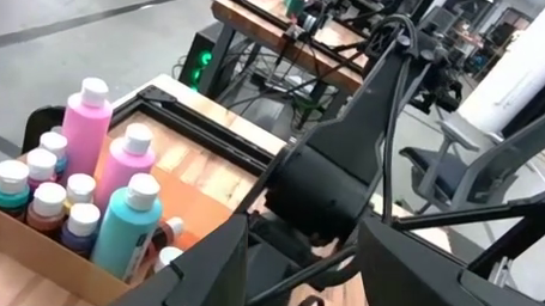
Of the two, the spot at pixel [188, 236] and the spot at pixel [255, 197], which is closest to the camera?
A) the spot at pixel [255, 197]
B) the spot at pixel [188, 236]
Answer:
A
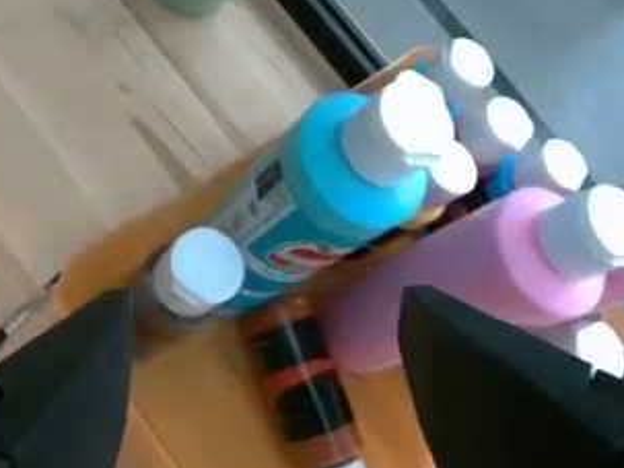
Of the two, the spot at pixel [507, 56] and the spot at pixel [198, 316], which is closest to the camera?
A) the spot at pixel [198, 316]
B) the spot at pixel [507, 56]
Answer:
A
